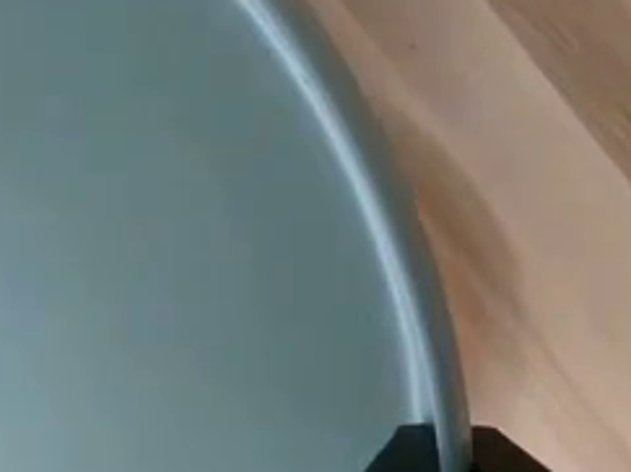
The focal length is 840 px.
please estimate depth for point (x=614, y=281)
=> 29.2 cm
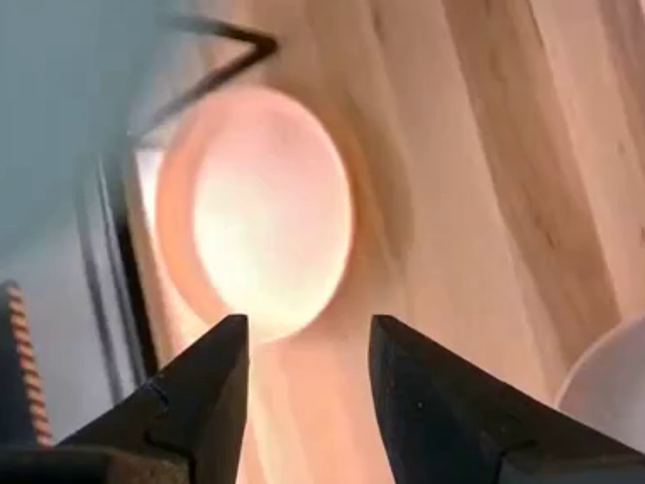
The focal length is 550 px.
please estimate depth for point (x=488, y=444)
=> 6.4 cm
